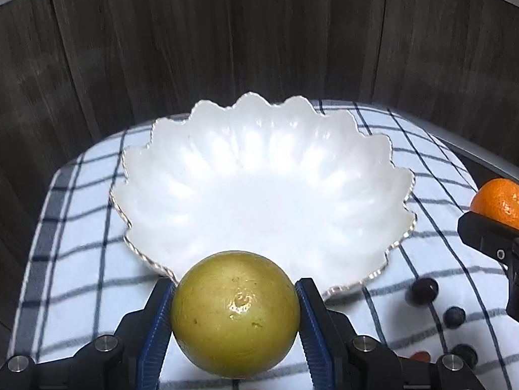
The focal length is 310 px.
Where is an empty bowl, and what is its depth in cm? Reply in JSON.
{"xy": [398, 211], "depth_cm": 24.8}
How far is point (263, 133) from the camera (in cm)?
37.4
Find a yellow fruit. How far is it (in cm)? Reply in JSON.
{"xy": [234, 314], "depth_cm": 8.7}
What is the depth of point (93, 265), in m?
0.280
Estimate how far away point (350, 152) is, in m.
0.334
